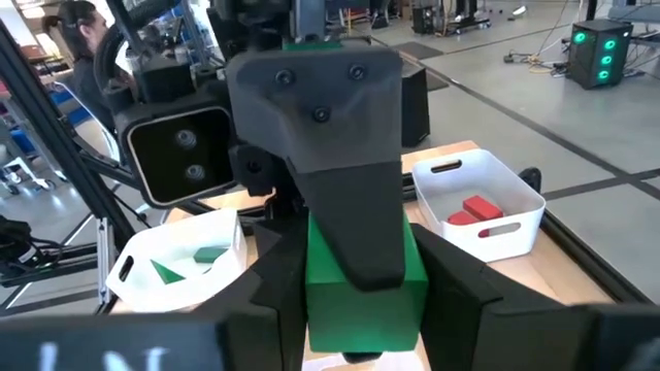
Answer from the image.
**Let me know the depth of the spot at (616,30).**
Seen from the camera, the spot at (616,30) lies at a depth of 2.52 meters.

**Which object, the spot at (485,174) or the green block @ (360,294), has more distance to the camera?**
Ranking the spot at (485,174) and the green block @ (360,294) by depth, the farther comes out as the spot at (485,174).

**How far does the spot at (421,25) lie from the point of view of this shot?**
In this image, the depth of the spot at (421,25) is roughly 4.97 meters.

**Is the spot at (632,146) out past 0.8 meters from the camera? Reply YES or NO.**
YES.

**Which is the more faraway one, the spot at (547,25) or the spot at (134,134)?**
In terms of distance to the camera, between the spot at (547,25) and the spot at (134,134) the larger belongs to the spot at (547,25).

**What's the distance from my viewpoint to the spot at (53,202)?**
The picture puts the spot at (53,202) at a depth of 3.28 meters.

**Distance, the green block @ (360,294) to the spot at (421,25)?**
A string stretched from the green block @ (360,294) to the spot at (421,25) would measure 5.61 meters.

